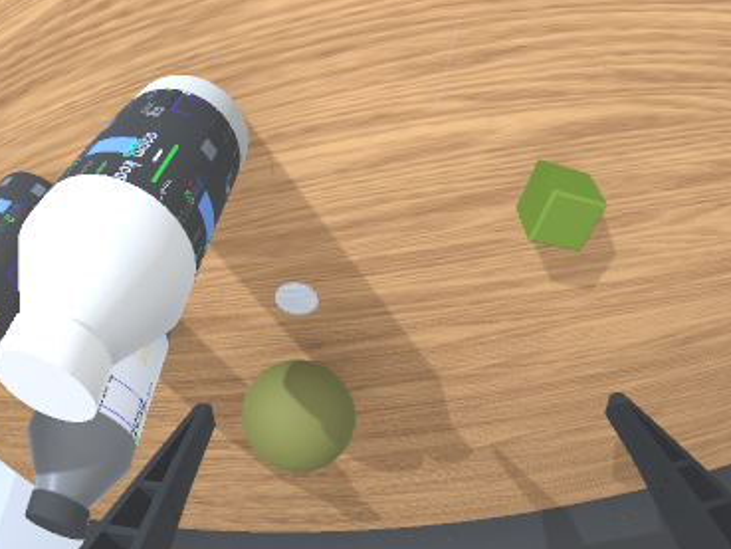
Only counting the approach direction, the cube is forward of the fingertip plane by 0.089 meters.
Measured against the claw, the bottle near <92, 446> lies left.
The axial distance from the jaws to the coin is 0.140 meters.
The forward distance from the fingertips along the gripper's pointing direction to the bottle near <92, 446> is 0.052 meters.
